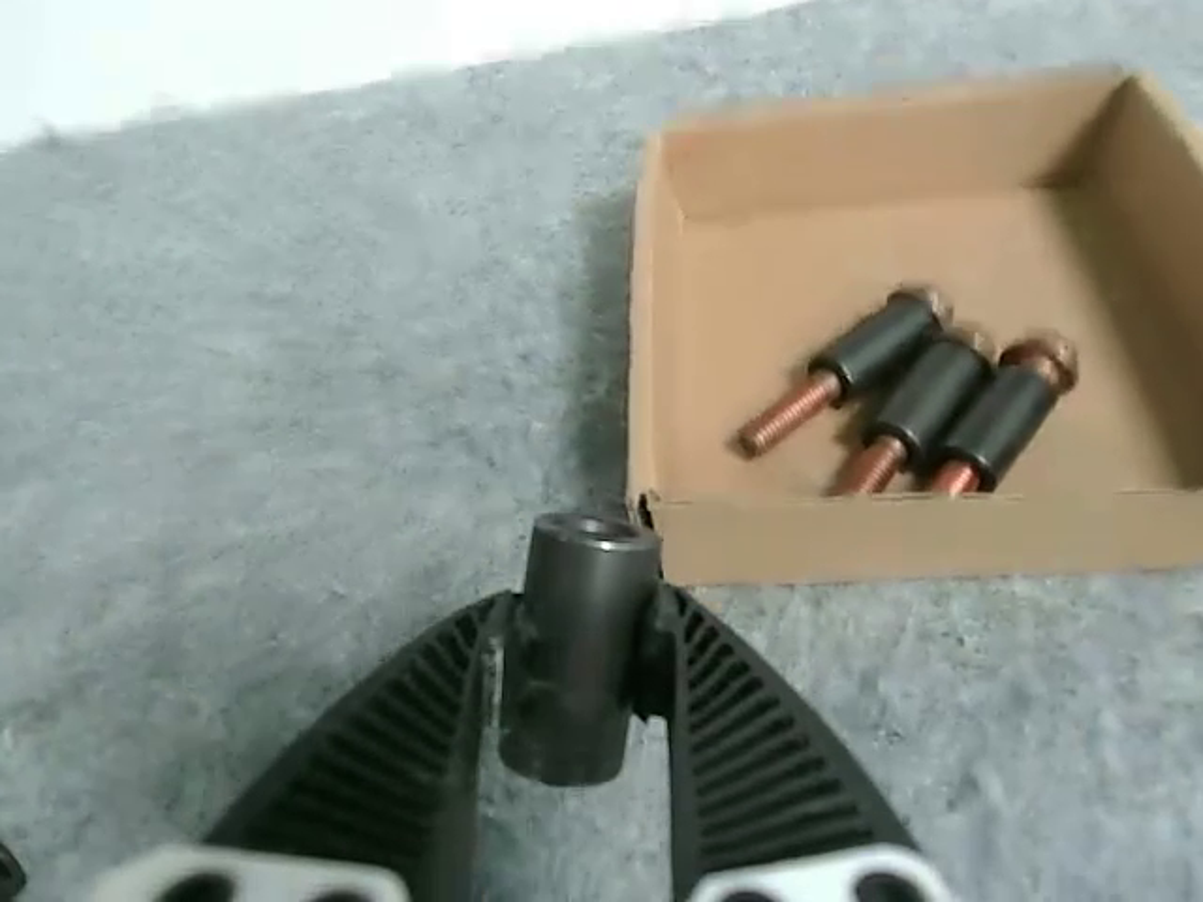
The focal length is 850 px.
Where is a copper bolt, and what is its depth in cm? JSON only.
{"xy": [820, 389], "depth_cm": 23.2}
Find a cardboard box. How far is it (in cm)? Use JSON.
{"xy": [1042, 196], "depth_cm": 28.6}
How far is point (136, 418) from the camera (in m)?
0.279
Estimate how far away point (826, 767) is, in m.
0.090
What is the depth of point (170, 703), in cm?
21.1
